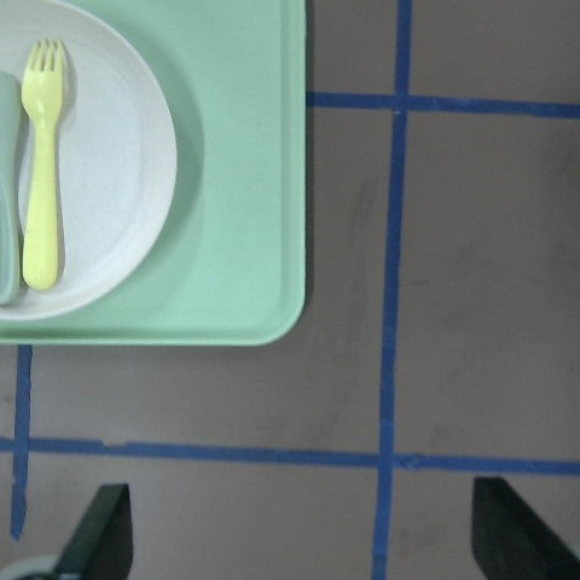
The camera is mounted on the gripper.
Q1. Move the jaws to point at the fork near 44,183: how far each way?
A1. 15.1 cm to the left, then 10.7 cm up

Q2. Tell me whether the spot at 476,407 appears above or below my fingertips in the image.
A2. above

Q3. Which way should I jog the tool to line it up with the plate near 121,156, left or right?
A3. left

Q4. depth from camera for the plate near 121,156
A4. approximately 36.8 cm

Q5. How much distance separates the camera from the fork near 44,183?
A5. approximately 36.2 cm

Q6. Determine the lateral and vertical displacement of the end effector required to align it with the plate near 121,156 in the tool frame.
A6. 10.2 cm to the left, then 12.4 cm up

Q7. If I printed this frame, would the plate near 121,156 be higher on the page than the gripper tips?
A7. yes

